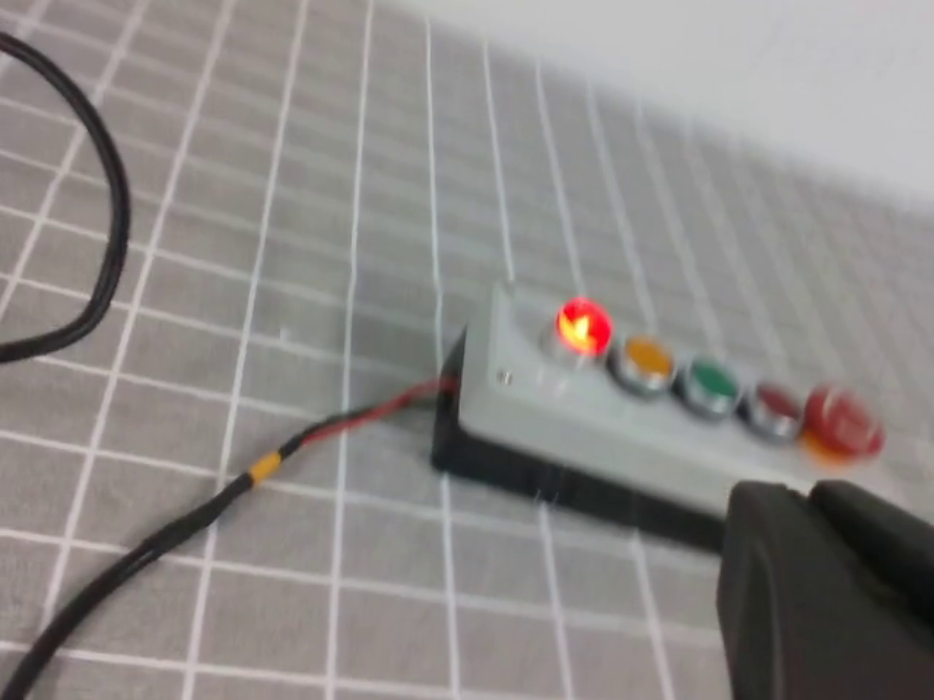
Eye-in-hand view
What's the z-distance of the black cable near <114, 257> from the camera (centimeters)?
32.8 cm
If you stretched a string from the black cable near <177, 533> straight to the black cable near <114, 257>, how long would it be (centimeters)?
10.4 cm
